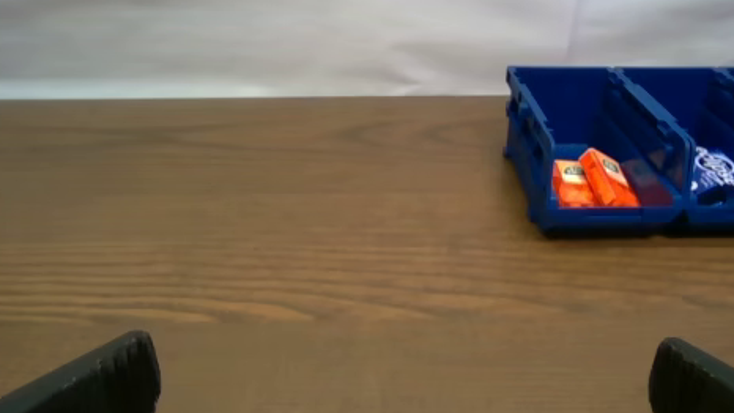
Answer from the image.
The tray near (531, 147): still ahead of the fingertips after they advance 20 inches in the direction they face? No
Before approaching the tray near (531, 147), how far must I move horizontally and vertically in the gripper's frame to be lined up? Right by 0.088 metres, down by 0.082 metres
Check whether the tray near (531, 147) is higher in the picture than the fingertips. Yes
